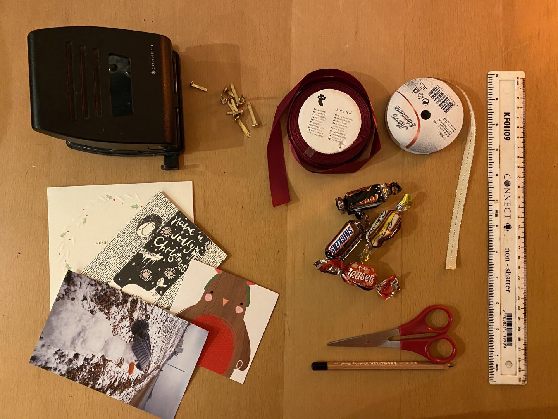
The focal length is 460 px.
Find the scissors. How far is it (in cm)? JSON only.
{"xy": [408, 331], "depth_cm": 45.6}
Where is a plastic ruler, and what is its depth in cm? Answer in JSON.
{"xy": [508, 228], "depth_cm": 46.2}
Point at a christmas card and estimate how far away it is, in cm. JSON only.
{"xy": [98, 219], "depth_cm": 46.3}
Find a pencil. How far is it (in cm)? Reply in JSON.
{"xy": [378, 365], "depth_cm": 45.3}
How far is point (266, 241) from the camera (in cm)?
46.3
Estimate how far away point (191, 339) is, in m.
0.457
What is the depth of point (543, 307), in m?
0.465
